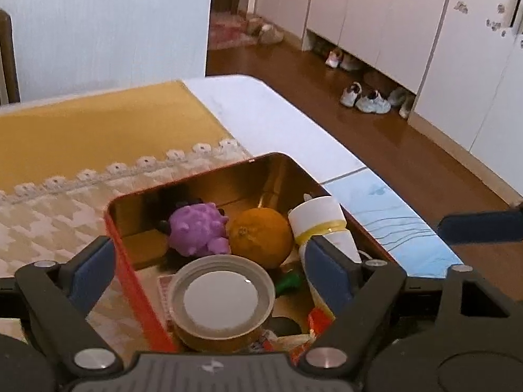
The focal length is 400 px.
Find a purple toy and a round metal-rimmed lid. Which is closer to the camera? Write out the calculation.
Purple toy: pixel (195, 226), depth ≈ 30.8 cm
Round metal-rimmed lid: pixel (222, 295), depth ≈ 26.7 cm
Depths: 26.7 < 30.8
Closer to the camera: round metal-rimmed lid
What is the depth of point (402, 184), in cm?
160.2
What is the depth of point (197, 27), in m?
1.35
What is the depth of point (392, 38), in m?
1.96
